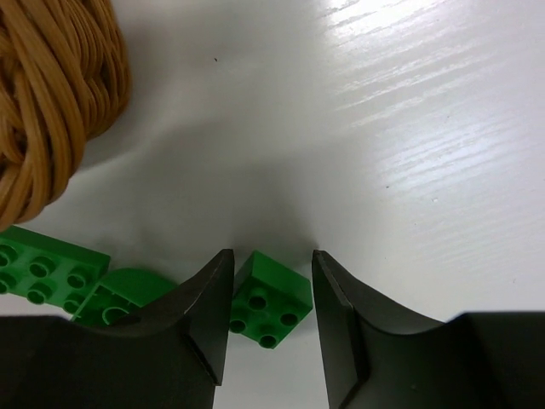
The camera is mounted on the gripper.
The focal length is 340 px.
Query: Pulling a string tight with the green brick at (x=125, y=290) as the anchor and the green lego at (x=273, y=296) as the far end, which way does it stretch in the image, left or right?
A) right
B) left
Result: A
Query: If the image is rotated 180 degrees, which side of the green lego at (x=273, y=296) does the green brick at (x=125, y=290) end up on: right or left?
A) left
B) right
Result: B
